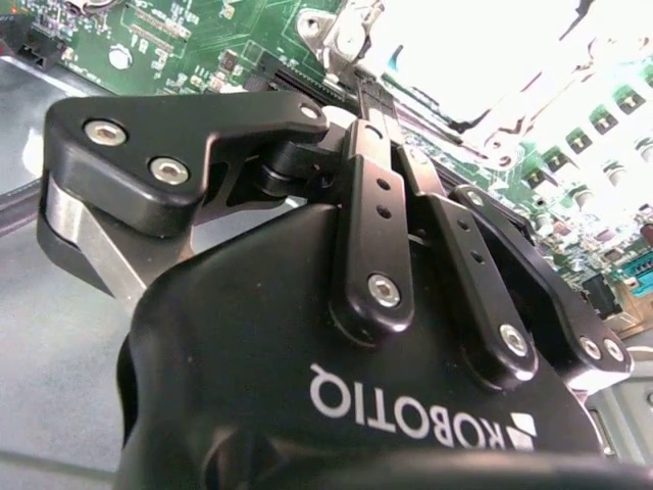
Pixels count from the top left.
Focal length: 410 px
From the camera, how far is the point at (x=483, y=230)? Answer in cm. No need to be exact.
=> 11 cm
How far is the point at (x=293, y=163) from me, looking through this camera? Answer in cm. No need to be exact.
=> 10 cm
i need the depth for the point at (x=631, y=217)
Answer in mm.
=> 186 mm
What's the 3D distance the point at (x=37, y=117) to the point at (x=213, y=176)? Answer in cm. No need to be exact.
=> 9 cm
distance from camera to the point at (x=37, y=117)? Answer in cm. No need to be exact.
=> 14 cm
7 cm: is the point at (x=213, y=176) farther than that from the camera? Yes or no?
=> Yes
